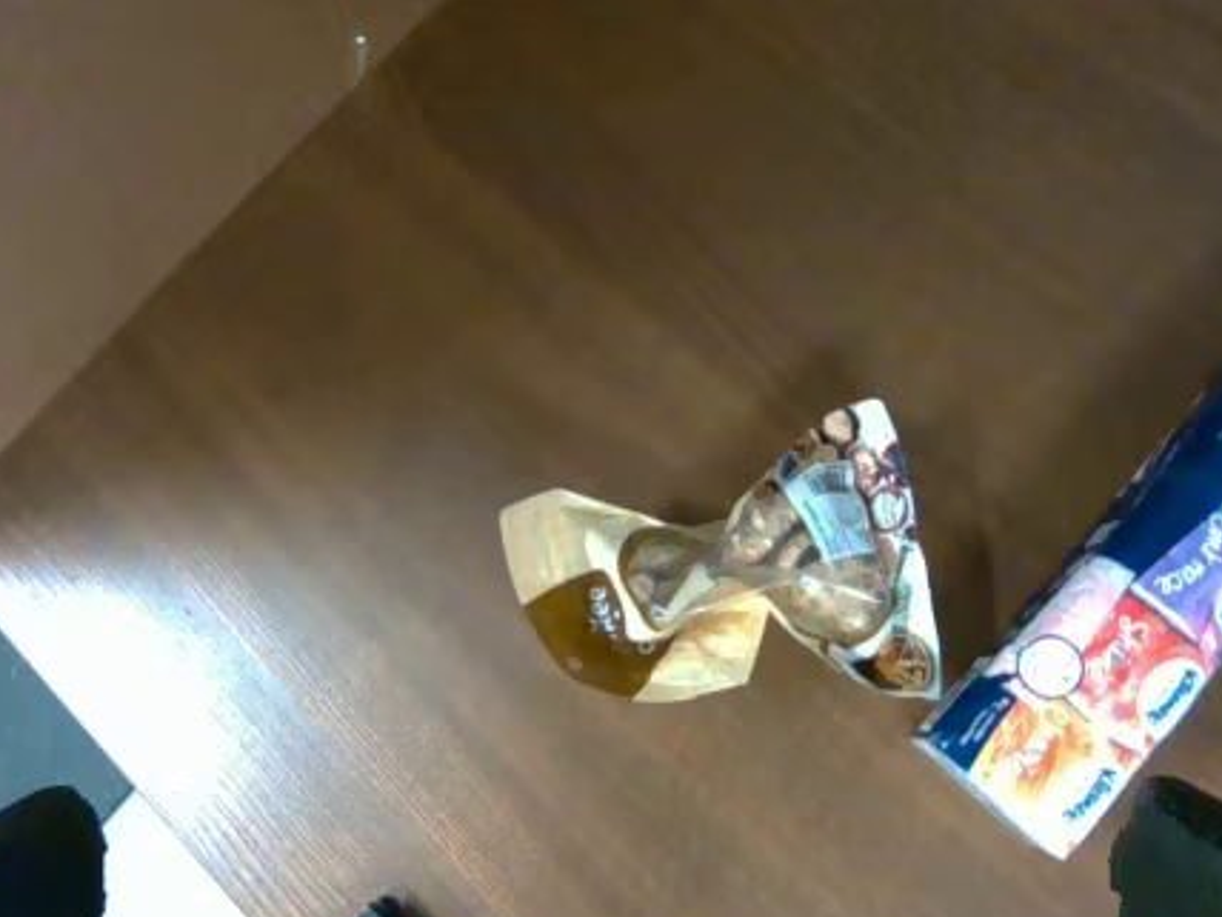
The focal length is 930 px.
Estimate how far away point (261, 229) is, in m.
0.569
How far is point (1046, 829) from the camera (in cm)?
38.7
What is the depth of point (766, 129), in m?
0.540
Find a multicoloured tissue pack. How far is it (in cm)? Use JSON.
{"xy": [1066, 707], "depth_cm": 39.7}
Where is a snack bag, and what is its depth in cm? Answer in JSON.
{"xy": [655, 595], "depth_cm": 44.3}
